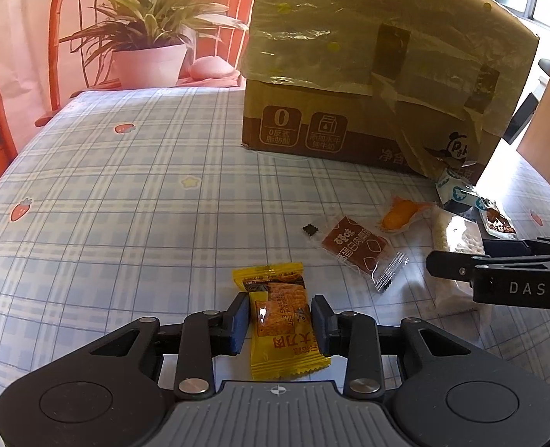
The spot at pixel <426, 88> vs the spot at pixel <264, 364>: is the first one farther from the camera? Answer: yes
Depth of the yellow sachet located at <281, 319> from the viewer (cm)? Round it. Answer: 14 centimetres
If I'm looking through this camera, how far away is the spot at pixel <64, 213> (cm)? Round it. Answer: 20 centimetres
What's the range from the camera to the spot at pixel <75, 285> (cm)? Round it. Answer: 16 centimetres
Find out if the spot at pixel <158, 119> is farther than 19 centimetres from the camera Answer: yes
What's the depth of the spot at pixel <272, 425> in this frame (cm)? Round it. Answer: 5 centimetres
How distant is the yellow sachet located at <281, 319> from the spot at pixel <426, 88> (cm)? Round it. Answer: 23 centimetres
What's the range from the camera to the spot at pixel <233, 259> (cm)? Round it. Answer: 19 centimetres
